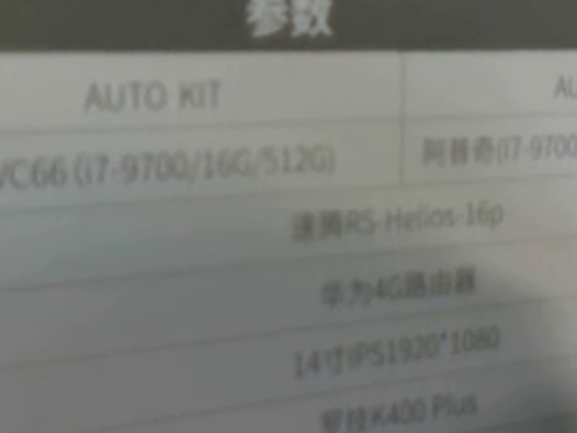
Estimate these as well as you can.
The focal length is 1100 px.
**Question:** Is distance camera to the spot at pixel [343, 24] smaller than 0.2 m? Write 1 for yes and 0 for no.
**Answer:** 1

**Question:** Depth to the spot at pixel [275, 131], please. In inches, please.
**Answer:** 4.3 in

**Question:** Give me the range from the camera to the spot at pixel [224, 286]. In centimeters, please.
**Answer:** 10.8 cm

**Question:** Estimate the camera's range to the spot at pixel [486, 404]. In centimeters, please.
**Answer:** 12.4 cm

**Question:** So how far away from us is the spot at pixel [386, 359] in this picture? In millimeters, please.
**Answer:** 117 mm

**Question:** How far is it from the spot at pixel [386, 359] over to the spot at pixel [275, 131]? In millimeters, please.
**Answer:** 27 mm

